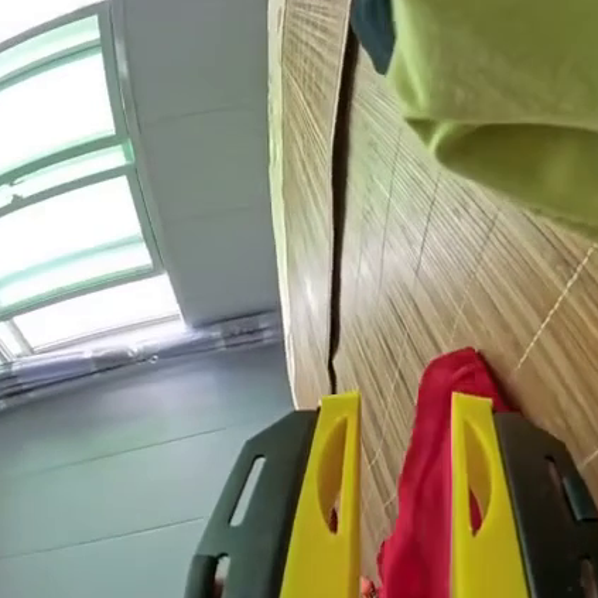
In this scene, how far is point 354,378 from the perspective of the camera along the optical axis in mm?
567

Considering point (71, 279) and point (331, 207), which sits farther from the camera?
point (71, 279)

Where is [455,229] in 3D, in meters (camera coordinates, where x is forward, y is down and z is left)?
(0.227, -0.045, -0.091)

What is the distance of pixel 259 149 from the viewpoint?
2.224m

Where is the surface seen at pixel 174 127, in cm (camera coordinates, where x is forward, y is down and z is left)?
(206.9, -92.3, 68.7)

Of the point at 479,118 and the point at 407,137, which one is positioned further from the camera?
the point at 407,137

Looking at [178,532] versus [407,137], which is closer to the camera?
[407,137]

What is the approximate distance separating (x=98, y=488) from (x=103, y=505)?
0.139m

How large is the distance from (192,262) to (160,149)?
78.9 centimetres

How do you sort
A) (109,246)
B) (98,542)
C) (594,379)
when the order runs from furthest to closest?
(109,246), (98,542), (594,379)

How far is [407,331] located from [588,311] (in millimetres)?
210

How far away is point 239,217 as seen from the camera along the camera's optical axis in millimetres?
2502

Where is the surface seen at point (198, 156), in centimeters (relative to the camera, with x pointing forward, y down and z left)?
(220.1, -80.0, 57.5)

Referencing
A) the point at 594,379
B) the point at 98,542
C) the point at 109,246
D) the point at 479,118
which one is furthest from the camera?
the point at 109,246

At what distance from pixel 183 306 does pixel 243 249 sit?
2.104 feet

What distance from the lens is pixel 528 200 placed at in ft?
0.278

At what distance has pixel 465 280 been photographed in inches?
8.65

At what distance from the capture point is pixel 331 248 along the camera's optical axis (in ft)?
1.852

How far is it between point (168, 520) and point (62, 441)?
44.14 inches

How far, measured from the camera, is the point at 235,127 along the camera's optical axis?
212.0cm

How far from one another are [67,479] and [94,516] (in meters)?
0.382

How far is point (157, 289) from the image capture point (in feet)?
9.533

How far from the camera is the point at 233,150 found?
2.208 meters
